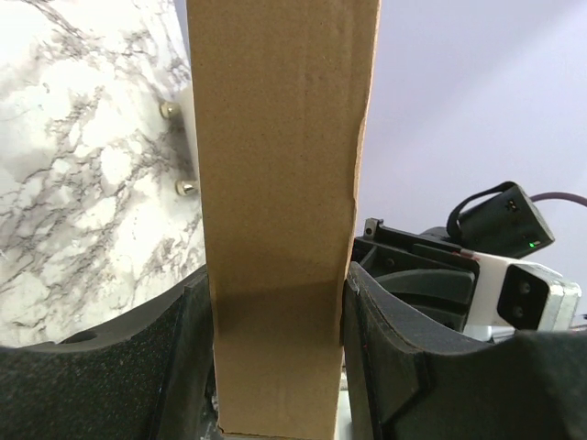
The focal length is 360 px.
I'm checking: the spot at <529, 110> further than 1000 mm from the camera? Nope.
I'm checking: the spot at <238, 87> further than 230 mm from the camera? Nope.
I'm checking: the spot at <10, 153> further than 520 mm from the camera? Nope.
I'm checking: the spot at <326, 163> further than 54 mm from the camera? Yep.
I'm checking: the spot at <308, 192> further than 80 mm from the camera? Yep.
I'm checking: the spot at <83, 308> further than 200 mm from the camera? Yep.
